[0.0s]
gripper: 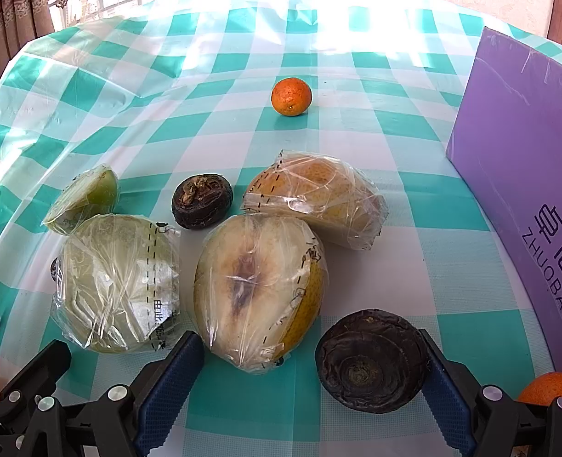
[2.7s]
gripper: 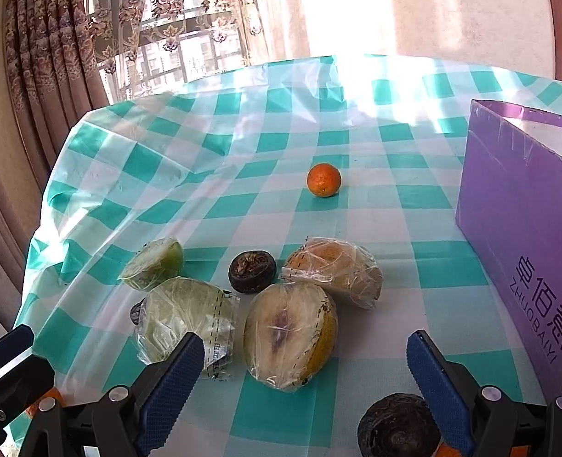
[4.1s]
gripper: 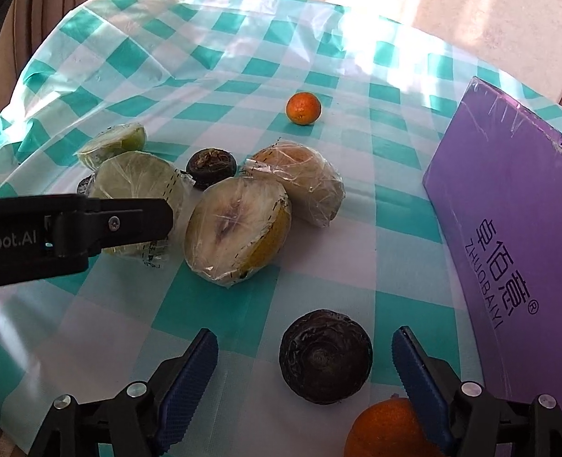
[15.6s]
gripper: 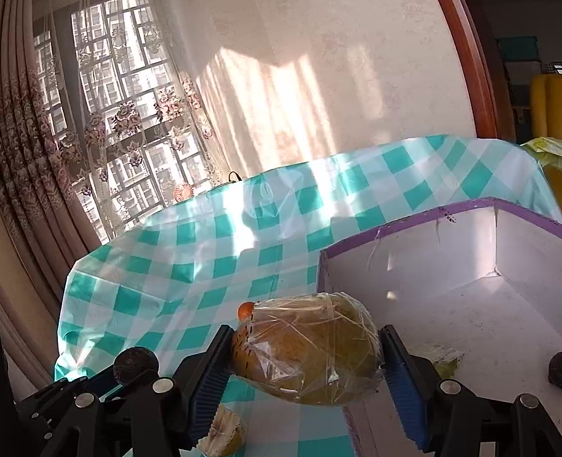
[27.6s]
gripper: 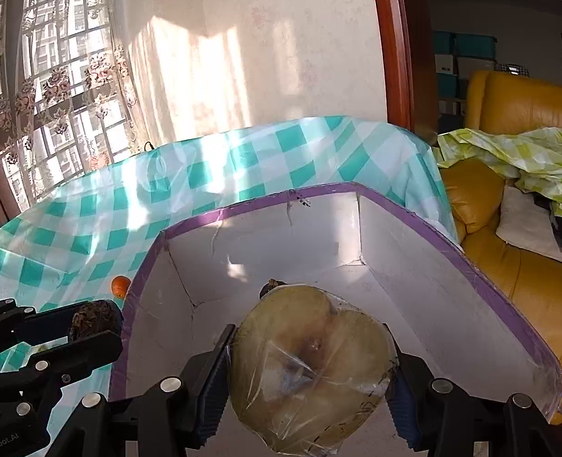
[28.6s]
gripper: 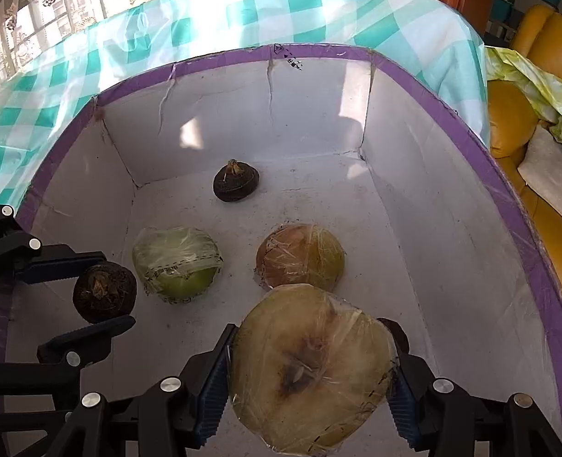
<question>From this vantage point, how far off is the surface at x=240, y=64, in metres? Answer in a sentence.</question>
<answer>The z-distance from the camera to the surface at x=240, y=64 is 0.206 metres.</answer>
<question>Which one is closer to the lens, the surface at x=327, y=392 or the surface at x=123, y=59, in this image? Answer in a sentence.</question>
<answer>Of the surface at x=327, y=392 and the surface at x=123, y=59, the lower depth value goes to the surface at x=327, y=392.</answer>
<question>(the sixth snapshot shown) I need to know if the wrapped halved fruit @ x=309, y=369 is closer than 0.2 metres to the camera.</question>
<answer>Yep.</answer>
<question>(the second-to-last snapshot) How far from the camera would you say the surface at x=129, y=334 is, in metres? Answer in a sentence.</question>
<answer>Measured from the camera, the surface at x=129, y=334 is 0.186 metres away.</answer>
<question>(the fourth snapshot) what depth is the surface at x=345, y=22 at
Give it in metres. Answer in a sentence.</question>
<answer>The depth of the surface at x=345, y=22 is 0.760 metres.</answer>
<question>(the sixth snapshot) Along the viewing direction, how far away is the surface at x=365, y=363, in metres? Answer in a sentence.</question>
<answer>The camera is separated from the surface at x=365, y=363 by 0.081 metres.</answer>
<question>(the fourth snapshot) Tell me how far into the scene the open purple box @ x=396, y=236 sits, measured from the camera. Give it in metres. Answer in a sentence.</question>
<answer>The depth of the open purple box @ x=396, y=236 is 0.312 metres.</answer>
